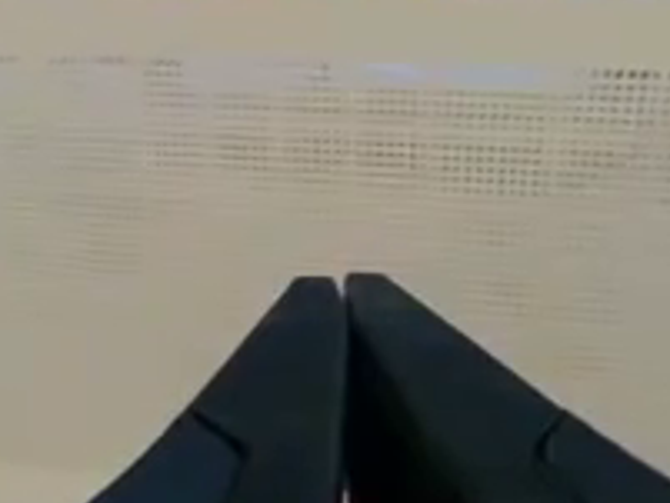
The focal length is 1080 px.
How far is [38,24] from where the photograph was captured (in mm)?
389

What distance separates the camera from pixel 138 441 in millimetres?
452

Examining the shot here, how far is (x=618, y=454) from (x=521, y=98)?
0.308m

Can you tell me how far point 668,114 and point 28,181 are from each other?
235 mm

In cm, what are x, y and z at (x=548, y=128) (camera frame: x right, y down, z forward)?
(7.0, -4.2, 37.3)

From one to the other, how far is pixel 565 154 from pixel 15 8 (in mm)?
205

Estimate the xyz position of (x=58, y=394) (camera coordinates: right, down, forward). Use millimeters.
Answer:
(-117, 60, 451)

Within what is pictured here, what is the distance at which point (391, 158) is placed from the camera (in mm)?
386

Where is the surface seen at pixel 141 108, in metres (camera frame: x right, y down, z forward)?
(-0.073, -0.054, 0.394)

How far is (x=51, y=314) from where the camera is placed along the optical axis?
1.428 feet

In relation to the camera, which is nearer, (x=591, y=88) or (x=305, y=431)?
(x=305, y=431)

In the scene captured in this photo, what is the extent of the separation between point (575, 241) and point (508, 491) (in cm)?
32.9

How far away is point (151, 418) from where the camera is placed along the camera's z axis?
17.56 inches

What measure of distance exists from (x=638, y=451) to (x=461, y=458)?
0.359 meters

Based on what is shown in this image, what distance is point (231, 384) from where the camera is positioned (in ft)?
0.265

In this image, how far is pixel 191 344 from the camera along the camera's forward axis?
42.8cm

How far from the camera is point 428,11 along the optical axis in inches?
14.30

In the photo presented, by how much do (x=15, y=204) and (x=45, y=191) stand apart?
1.5 cm

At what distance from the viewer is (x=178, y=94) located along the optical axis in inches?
15.36
